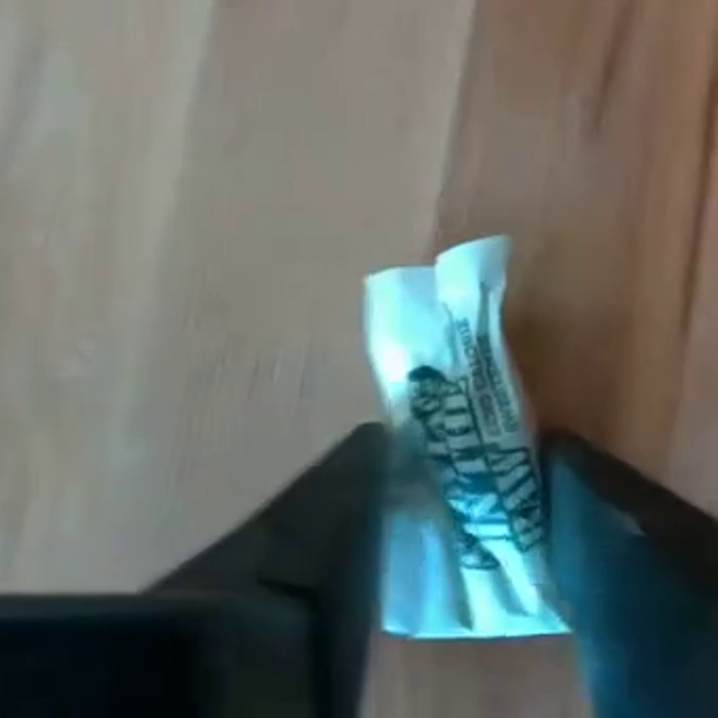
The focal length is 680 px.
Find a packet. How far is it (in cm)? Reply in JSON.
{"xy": [469, 590], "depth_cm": 8.8}
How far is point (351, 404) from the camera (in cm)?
9.4
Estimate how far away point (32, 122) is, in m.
0.09
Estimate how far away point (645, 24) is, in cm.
9.3
